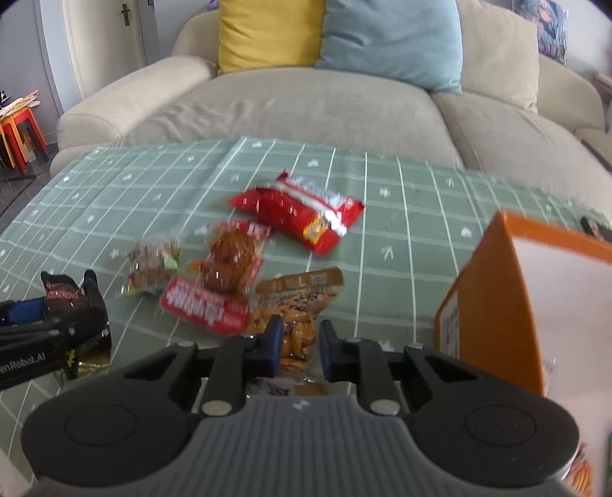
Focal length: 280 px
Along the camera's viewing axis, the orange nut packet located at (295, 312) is 14.3 cm out.
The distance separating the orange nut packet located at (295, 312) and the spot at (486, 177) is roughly 39.3 cm.
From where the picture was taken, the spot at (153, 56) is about 189.8 cm away.
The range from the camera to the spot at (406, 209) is 30.7 cm.
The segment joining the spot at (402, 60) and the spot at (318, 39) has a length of 28.3 cm.
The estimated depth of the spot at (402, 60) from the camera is 63.1 cm.
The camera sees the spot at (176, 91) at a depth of 70.8 cm.
